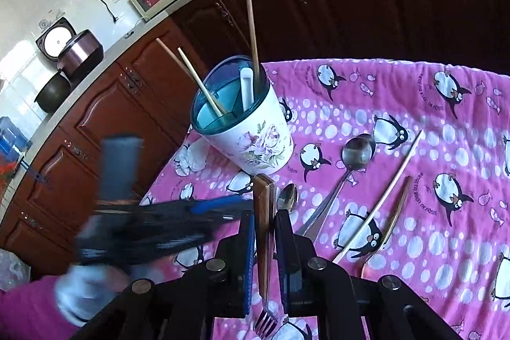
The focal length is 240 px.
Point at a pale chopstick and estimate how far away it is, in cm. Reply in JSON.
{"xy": [420, 135], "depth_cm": 25.7}
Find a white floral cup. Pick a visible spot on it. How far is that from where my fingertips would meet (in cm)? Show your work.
Where the fingertips would meet: pixel (261, 223), depth: about 12.9 cm
White floral cup: pixel (256, 139), depth: about 29.4 cm
Forward = object depth - fingertip depth = 29.4 - 12.9 = 16.5 cm
Right of the fingertips: about -0.5 cm
Down from the fingertips: about -5.8 cm
Total distance = sqrt(forward^2 + right^2 + down^2) = sqrt(16.5^2 + (-0.5)^2 + (-5.8)^2) = 17.5 cm
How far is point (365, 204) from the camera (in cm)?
24.9
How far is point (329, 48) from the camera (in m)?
0.925
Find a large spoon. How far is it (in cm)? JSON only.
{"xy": [358, 153], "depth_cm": 27.7}
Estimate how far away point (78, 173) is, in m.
0.901
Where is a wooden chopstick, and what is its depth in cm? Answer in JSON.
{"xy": [219, 105], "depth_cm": 34.9}
